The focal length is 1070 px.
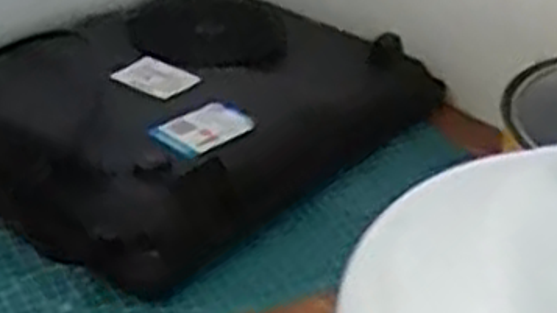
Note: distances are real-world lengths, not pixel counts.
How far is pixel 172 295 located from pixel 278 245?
0.253 ft

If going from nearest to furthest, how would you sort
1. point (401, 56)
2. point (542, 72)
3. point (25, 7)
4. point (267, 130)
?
point (542, 72)
point (267, 130)
point (401, 56)
point (25, 7)

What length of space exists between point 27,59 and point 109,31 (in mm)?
74

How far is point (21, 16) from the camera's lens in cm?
103.0

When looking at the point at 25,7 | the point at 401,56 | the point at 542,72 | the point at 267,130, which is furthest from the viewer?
the point at 25,7

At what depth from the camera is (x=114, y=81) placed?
0.778 metres

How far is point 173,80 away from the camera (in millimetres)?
793

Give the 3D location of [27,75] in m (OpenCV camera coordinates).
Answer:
(-0.182, -0.059, 0.779)

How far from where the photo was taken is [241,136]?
2.380 ft

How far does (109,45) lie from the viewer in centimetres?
80.6

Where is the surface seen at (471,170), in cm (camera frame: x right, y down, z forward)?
(7.5, 0.5, 41.1)

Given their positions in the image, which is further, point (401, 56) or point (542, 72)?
point (401, 56)

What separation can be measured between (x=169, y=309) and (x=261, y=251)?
0.073 metres

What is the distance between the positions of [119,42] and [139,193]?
189 millimetres

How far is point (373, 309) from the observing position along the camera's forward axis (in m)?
0.357

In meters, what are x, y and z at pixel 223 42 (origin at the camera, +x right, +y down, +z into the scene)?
(-0.043, -0.090, 0.846)

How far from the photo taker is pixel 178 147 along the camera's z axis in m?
0.713

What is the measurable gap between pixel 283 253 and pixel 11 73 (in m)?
0.250

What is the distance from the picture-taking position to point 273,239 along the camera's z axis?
27.59 inches

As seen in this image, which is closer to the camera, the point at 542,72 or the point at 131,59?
the point at 542,72

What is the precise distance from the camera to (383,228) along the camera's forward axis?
0.387m

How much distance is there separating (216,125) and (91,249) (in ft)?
0.399

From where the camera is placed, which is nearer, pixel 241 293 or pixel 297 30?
pixel 241 293
